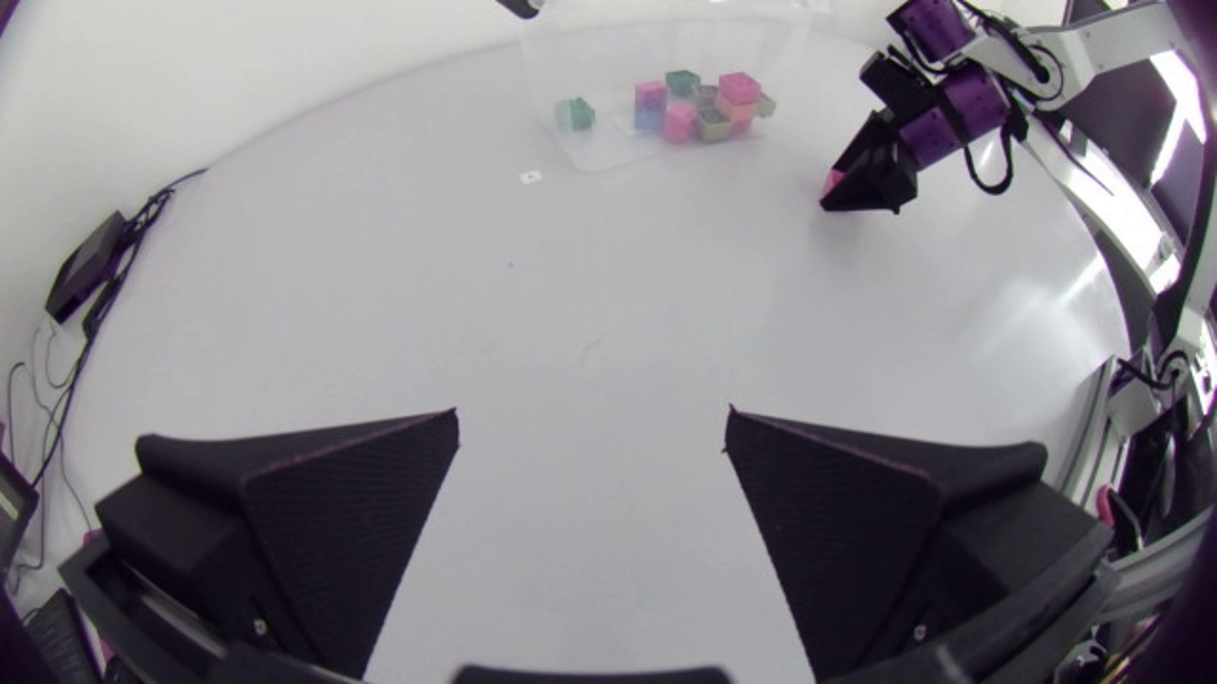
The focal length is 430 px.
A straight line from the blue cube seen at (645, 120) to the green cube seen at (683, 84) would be 5 centimetres long.
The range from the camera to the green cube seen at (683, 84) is 32 centimetres.
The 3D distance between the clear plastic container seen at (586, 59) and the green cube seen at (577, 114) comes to 5 centimetres.
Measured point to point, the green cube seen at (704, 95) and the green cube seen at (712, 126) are 5 centimetres apart.
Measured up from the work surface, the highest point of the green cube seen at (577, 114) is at 8 centimetres.
